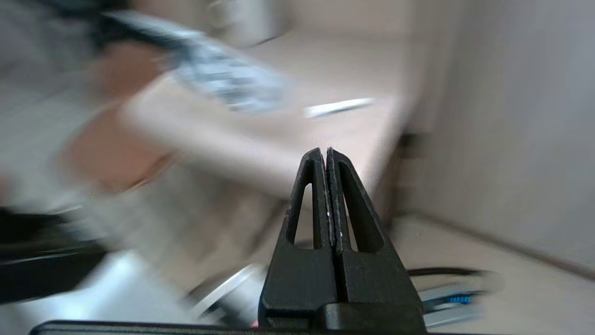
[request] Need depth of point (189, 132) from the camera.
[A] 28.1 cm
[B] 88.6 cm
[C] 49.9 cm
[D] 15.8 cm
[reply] C
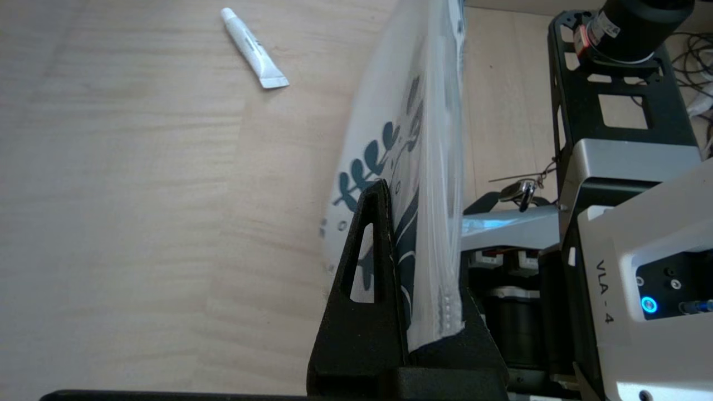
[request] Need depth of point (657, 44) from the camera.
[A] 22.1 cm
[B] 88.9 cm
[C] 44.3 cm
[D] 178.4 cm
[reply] C
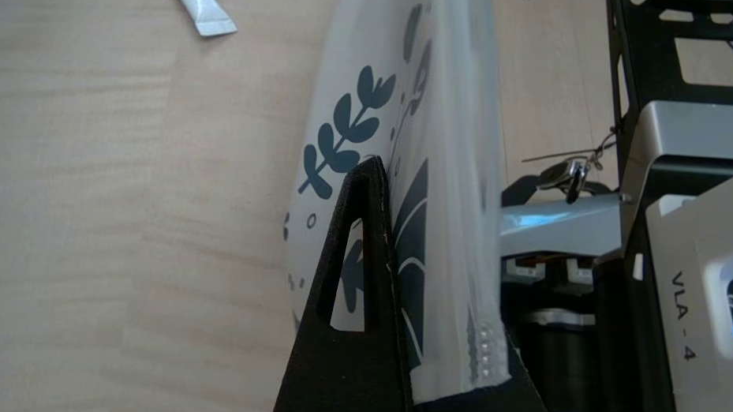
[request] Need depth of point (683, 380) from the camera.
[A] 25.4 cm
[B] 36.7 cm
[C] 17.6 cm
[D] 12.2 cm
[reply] B
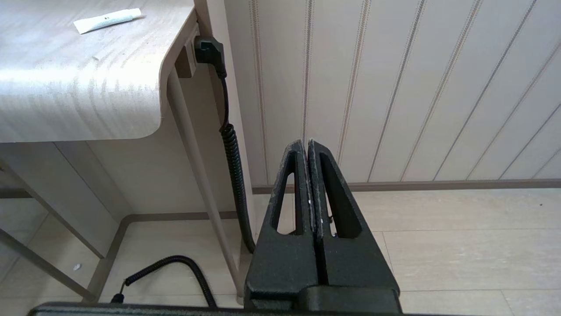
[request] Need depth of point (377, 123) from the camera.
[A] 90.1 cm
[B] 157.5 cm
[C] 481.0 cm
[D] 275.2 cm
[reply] A
